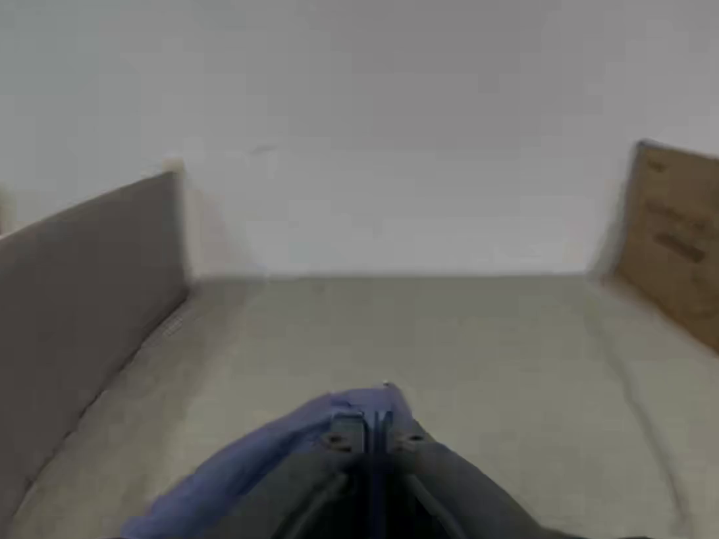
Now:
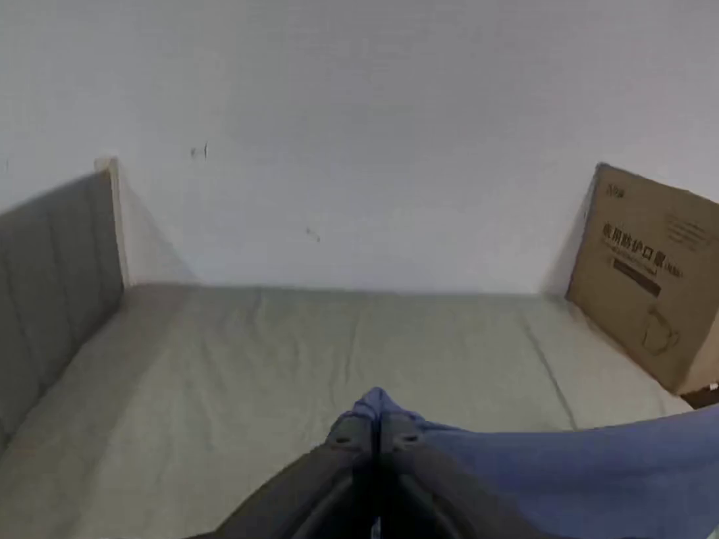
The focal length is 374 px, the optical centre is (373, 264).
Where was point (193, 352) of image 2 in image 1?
[259, 335]
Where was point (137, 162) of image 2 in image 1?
[202, 163]
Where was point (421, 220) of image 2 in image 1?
[469, 204]
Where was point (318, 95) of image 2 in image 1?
[363, 92]
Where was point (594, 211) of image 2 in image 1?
[637, 187]
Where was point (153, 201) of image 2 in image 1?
[213, 200]
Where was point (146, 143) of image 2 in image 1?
[203, 147]
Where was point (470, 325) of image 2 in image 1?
[522, 302]
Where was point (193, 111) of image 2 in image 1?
[246, 114]
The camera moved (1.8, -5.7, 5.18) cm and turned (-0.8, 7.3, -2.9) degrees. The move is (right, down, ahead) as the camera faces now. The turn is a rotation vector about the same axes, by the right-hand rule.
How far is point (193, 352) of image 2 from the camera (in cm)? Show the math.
Match in image 1: (259, 335)
Lens distortion: too large to triangulate
Depth ≈ 76.9 cm
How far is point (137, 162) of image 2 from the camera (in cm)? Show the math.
Match in image 1: (202, 163)
Lens distortion: too large to triangulate
Depth ≈ 92.3 cm
